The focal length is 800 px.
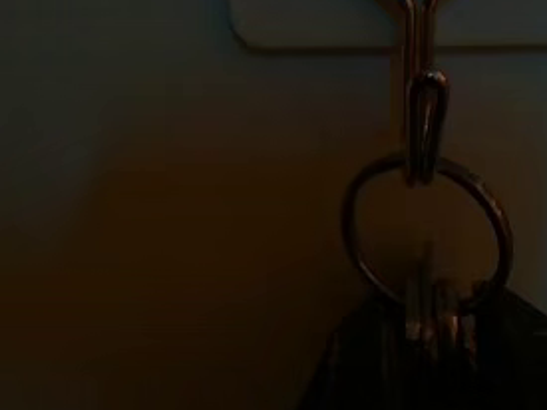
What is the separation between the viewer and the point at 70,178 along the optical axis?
0.112 metres

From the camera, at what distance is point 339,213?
8.8cm

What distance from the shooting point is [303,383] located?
9.3cm

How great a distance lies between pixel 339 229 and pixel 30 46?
0.159 ft

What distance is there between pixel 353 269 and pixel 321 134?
16 millimetres

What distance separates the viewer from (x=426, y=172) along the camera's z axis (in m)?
0.086

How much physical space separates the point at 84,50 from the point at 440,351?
0.060 meters

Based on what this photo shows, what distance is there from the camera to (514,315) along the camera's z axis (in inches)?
3.43

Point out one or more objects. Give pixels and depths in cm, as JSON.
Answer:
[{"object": "keys", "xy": [426, 309], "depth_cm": 9.0}]

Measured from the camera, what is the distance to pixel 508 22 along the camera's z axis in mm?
96

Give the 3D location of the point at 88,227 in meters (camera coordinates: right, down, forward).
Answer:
(-0.025, 0.003, 0.114)

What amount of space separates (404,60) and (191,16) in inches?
1.12

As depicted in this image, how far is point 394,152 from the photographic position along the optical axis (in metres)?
0.086

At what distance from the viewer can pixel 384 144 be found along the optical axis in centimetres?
8.6

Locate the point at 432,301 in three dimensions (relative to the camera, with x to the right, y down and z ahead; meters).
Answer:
(0.018, 0.011, 0.090)
